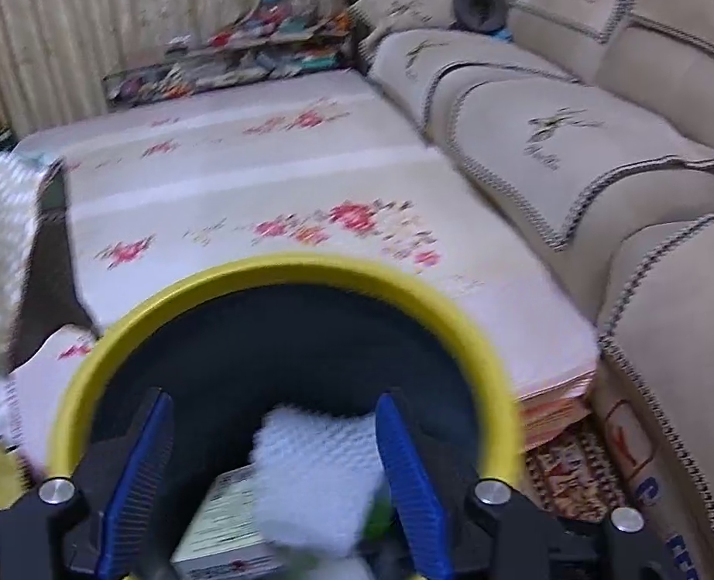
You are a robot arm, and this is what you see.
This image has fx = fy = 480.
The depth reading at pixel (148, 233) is 3.9 feet.
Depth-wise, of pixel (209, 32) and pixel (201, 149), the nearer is pixel (201, 149).
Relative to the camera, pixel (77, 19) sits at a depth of 6.6 feet.
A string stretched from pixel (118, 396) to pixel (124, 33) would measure 8.9 feet.
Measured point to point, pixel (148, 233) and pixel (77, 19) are 6.1 feet apart.
